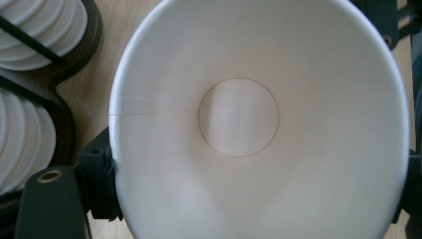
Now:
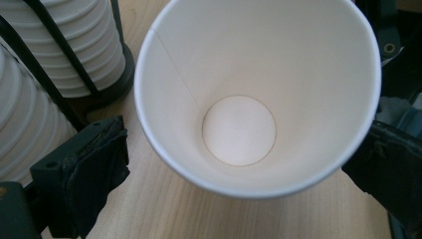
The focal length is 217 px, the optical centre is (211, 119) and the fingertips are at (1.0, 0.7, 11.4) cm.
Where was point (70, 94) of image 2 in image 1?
[24, 66]
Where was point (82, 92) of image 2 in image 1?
[38, 61]
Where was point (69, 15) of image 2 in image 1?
out of view
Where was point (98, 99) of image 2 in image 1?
[63, 65]
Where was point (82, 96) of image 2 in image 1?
[41, 66]
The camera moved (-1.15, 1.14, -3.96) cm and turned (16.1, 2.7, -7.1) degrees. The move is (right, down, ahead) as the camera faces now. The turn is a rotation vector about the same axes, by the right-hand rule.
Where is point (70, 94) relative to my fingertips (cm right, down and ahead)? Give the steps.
Match in image 1: (24, 66)
Lens distortion: small
Corrected for the turn = (24, 66) rotated by (-16.1, -2.7, 7.1) degrees = (18, 104)
Parallax in x = 18 - 70 = -52 px
Pixels from centre = 18 - 211 = -193 px
Depth = (focal length × move right - pixels from centre × move ahead) / parallax = (217 × (-1.15) - (-193) × (-3.96)) / (-52) = (-249.55 - 764.28) / (-52) = -1013.83 / (-52) = 19.5 cm
Right of the camera = (x - centre x) × depth / focal length = (70 - 211) × 19.5 / 217 = -12.7 cm
Down from the camera = (y - centre y) × depth / focal length = (94 - 119) × 19.5 / 217 = -2.2 cm
From the fingertips = (right, down, depth) - fingertips = (-12.7, -2.2, 19.5) - (1.0, 0.7, 11.4) = (-13.7, -2.9, 8.1) cm
Is that point where the fingertips would close? no
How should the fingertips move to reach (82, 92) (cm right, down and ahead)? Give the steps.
Match in image 1: (38, 61)
Lens distortion: small
Corrected for the turn = (38, 61) rotated by (-16.1, -2.7, 7.1) degrees = (34, 101)
Parallax in x = 34 - 82 = -48 px
Pixels from centre = 34 - 211 = -177 px
Depth = (focal length × move right - pixels from centre × move ahead) / parallax = (217 × (-1.15) - (-177) × (-3.96)) / (-48) = (-249.55 - 700.92) / (-48) = -950.47 / (-48) = 19.8 cm
Right of the camera = (x - centre x) × depth / focal length = (82 - 211) × 19.8 / 217 = -11.8 cm
Down from the camera = (y - centre y) × depth / focal length = (92 - 119) × 19.8 / 217 = -2.5 cm
From the fingertips = (right, down, depth) - fingertips = (-11.8, -2.5, 19.8) - (1.0, 0.7, 11.4) = (-12.8, -3.2, 8.4) cm
Is that point where the fingertips would close? no
